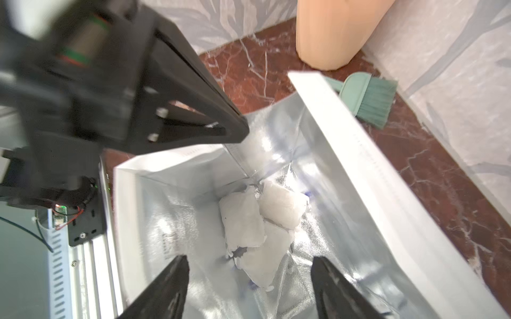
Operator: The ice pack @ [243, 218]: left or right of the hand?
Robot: left
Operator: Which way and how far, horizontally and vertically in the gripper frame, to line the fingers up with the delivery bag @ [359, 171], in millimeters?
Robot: right by 64 and up by 35
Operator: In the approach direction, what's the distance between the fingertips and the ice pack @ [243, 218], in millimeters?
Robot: 195
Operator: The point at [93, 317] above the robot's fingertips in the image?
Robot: no
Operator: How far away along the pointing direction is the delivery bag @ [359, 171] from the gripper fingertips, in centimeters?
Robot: 3.1
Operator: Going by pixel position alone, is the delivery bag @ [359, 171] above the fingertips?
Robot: yes
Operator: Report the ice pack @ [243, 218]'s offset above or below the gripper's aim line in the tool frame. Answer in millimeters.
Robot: down by 153
